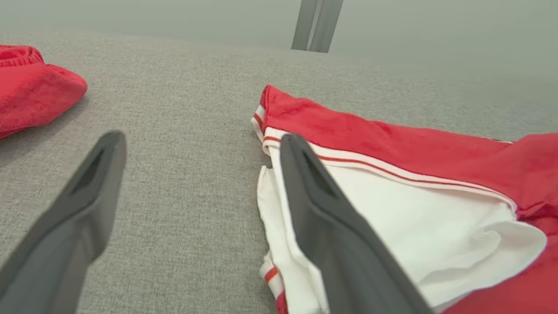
[request] the surface at (338,225) or the surface at (401,22) nearer to camera
[reply] It looks like the surface at (338,225) is nearer.
[request] Find the depth of the surface at (50,173).
[reply] Approximately 24.4 centimetres.
[request] farther from camera: the surface at (166,306) than the surface at (262,196)? (yes/no)
[reply] No
[request] The surface at (124,290) is how far from the camera?
[reply] Roughly 20.2 centimetres.
[request] At what distance from the camera does the surface at (251,87) appear?
[reply] Its depth is about 38.4 centimetres.
